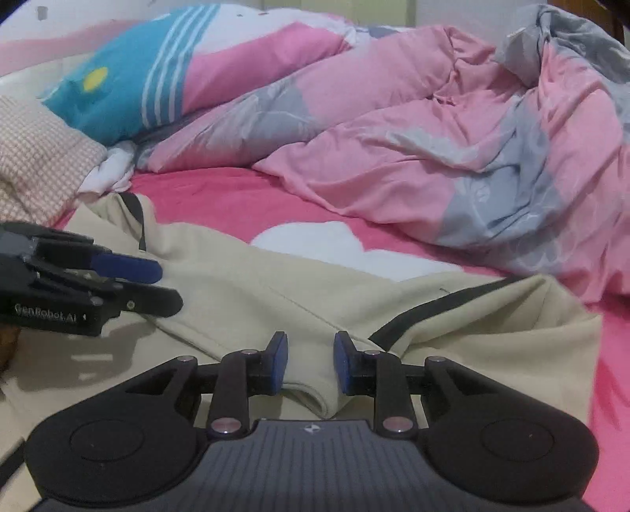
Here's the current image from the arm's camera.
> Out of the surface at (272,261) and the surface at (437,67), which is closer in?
The surface at (272,261)
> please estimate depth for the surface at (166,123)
16.1 inches
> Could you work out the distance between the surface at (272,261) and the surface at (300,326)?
2.7 inches
